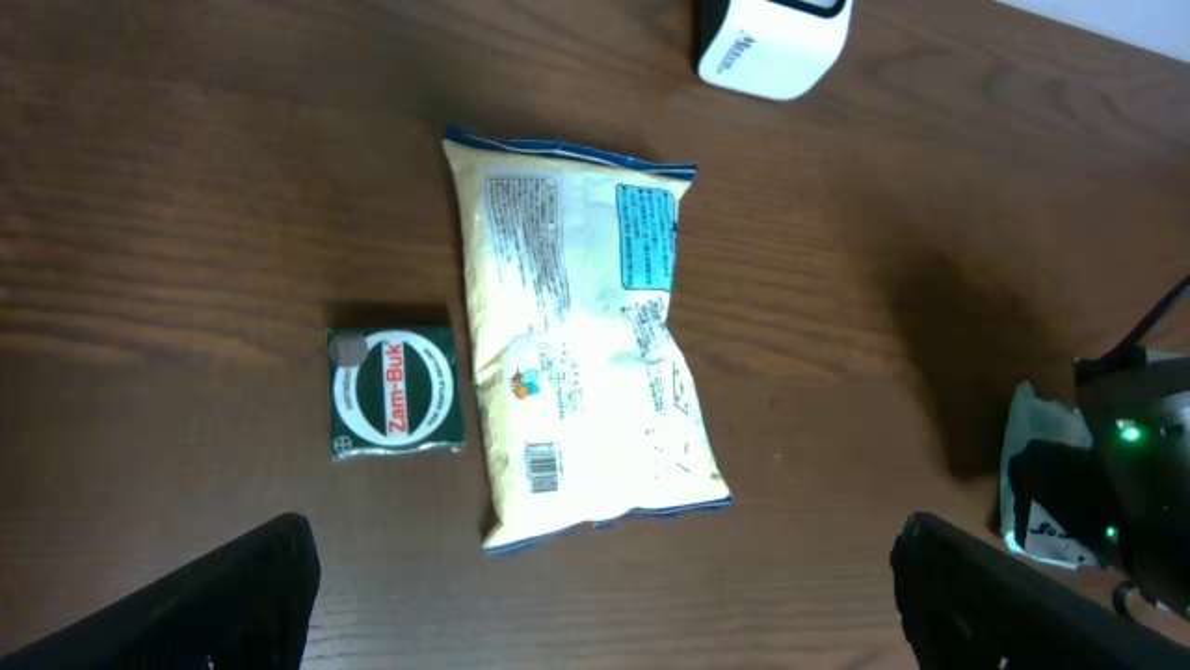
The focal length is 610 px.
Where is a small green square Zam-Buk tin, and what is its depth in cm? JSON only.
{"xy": [395, 365], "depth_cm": 29.5}
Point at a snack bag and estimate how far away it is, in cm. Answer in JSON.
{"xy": [601, 456], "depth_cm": 30.5}
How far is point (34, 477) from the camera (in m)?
0.260
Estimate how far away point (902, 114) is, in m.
0.483
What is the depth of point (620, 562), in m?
0.343
